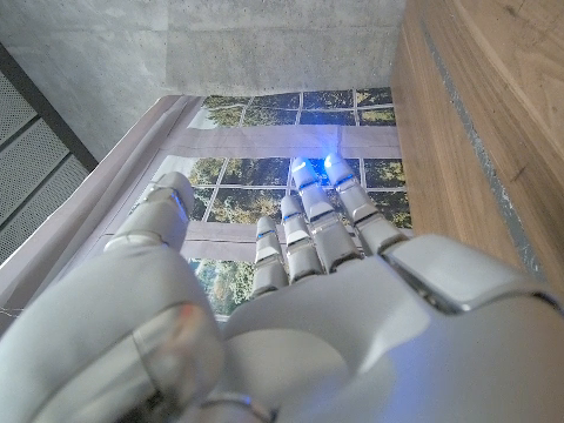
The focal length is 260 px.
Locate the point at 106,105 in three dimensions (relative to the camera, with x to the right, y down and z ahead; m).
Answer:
(-0.798, -0.445, 1.266)

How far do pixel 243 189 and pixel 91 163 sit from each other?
1.264 metres

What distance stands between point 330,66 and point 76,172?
1.387 meters

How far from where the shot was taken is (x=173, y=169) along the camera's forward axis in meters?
0.793

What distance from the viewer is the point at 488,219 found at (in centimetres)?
30.0

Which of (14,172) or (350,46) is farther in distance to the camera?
(14,172)

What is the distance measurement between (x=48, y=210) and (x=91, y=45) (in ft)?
2.472

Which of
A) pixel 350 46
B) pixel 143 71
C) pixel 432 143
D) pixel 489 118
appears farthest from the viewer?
pixel 143 71

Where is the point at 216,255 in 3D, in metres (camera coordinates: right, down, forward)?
(-0.141, 0.089, 0.584)

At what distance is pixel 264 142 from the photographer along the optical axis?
831mm

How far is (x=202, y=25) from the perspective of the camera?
0.944 m

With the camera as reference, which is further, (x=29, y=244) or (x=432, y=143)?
(x=29, y=244)

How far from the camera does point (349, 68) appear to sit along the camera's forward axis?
3.094 feet

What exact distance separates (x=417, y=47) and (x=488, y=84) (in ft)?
1.257

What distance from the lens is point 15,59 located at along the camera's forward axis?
1186mm

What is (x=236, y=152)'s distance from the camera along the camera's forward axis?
0.816 m

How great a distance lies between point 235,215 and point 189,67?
2.311ft

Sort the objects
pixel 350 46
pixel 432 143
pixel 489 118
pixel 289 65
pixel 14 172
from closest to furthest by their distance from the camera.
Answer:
pixel 489 118 → pixel 432 143 → pixel 350 46 → pixel 289 65 → pixel 14 172

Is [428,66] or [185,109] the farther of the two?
[185,109]

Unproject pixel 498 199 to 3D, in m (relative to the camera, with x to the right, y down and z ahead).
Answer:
(0.246, -0.013, 0.284)

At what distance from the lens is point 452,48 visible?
43.3 centimetres

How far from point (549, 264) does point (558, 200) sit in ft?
0.167

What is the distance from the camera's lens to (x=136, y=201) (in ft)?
2.346
